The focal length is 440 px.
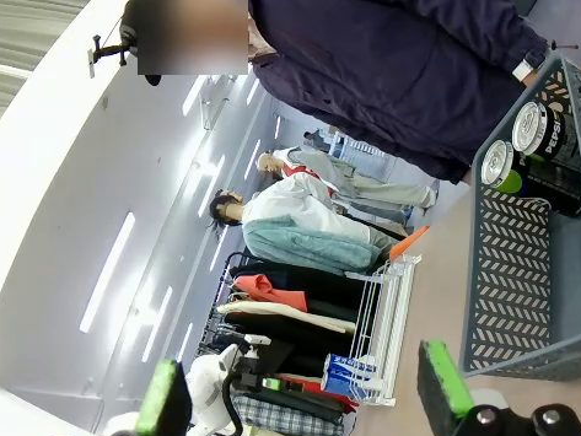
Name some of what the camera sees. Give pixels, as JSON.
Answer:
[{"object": "far-off dispenser", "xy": [381, 307]}]

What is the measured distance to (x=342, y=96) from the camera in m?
0.81

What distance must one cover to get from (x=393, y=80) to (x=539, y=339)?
489mm

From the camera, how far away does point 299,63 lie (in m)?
0.81

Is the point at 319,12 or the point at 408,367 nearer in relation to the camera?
the point at 319,12

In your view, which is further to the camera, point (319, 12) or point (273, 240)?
point (273, 240)

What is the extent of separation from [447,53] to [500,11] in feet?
0.42

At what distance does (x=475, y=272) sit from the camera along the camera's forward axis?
1.579 ft

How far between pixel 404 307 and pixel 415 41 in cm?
66.4

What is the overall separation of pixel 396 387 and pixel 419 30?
763 millimetres

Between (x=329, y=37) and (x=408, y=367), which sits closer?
(x=329, y=37)

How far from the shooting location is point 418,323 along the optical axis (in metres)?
0.97

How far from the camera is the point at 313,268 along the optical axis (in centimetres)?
208.1

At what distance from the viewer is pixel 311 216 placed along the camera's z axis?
2.14 metres

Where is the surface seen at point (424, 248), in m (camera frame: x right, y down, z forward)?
(0.344, 0.081, 1.111)

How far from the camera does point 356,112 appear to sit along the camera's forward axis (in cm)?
82.3

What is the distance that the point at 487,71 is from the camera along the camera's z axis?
2.301 ft

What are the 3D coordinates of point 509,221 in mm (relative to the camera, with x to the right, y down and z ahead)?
(277, 6, 518)
